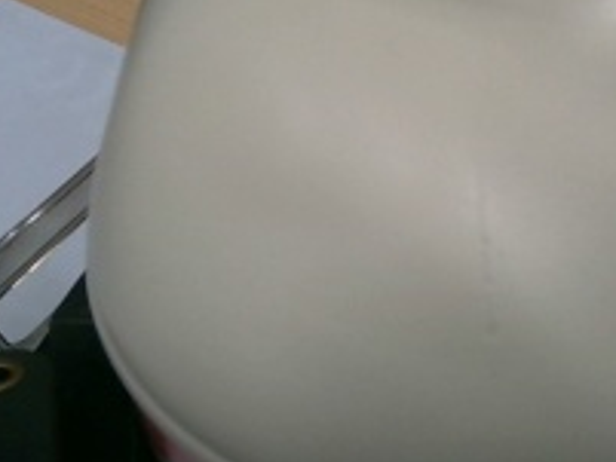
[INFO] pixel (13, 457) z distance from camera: 6.1 cm
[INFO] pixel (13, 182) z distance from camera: 30.7 cm
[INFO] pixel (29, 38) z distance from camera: 37.4 cm
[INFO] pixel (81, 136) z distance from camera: 32.4 cm
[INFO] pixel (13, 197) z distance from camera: 30.1 cm
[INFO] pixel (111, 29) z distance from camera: 39.6 cm
